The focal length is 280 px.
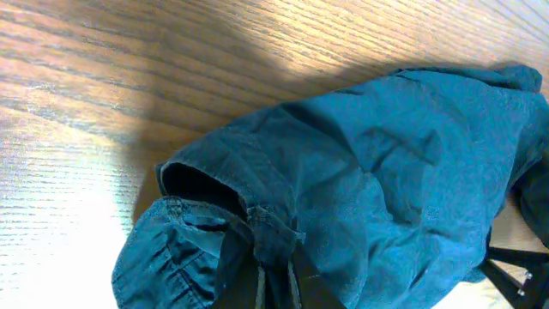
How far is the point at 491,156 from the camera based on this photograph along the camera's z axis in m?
0.33

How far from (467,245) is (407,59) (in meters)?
0.22

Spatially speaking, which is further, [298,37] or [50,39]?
[298,37]

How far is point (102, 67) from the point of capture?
170mm

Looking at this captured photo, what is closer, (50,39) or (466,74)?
(50,39)

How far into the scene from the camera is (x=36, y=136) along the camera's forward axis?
15.9 cm

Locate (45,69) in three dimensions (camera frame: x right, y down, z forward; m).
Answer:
(-0.133, -0.049, 0.158)

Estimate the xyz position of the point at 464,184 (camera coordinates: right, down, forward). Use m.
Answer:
(0.211, 0.034, 0.311)

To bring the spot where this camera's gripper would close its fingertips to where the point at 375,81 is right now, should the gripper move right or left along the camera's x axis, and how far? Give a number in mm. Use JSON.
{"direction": "right", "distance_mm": 91}

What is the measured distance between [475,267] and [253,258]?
0.37 metres

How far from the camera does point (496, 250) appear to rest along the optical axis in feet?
1.06

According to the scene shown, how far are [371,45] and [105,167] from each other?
0.780 feet

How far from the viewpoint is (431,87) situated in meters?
0.28

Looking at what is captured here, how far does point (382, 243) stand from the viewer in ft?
0.89

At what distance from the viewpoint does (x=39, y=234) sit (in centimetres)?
16.5

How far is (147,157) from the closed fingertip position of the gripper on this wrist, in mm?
129

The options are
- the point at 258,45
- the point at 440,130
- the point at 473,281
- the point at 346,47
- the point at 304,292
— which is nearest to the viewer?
the point at 304,292

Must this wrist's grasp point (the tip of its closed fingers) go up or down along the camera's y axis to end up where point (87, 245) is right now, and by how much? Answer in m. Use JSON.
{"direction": "down", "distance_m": 0.024}

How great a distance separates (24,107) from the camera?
156 mm

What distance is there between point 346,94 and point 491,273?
0.28m

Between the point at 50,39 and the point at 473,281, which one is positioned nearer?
the point at 50,39

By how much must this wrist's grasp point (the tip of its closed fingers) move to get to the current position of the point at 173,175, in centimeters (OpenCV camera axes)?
(-5.1, -2.3, 4.5)

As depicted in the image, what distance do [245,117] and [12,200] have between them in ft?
0.49

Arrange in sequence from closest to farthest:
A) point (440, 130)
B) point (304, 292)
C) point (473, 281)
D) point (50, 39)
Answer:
point (304, 292) < point (50, 39) < point (440, 130) < point (473, 281)

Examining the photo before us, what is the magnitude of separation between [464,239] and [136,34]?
1.232ft

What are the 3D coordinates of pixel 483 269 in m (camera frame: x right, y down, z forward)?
(0.248, 0.137, 0.332)

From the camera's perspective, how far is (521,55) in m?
0.36
